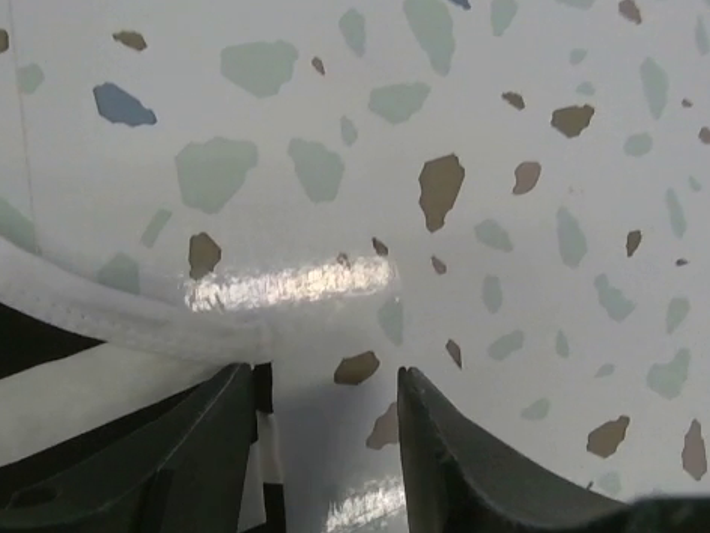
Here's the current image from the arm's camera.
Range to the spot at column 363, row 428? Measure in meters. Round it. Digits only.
0.16
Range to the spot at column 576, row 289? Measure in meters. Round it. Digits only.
0.19
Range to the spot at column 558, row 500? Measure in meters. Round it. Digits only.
0.07
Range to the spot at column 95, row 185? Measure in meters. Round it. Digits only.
0.15
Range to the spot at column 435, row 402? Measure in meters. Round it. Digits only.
0.11
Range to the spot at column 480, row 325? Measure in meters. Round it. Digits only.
0.18
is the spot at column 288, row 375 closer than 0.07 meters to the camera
No
